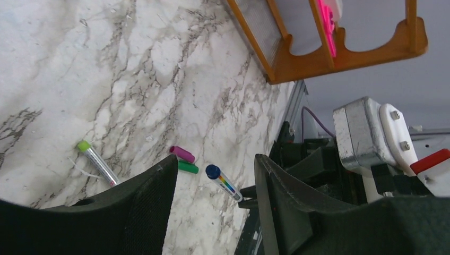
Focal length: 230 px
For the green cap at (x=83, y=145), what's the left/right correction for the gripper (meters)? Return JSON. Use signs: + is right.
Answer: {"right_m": -0.13}
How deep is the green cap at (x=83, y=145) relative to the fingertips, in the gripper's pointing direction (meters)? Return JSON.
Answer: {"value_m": 0.05}
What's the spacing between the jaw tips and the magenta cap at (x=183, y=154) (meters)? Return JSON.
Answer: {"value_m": 0.19}
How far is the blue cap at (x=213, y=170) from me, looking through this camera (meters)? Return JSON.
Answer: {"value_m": 0.17}
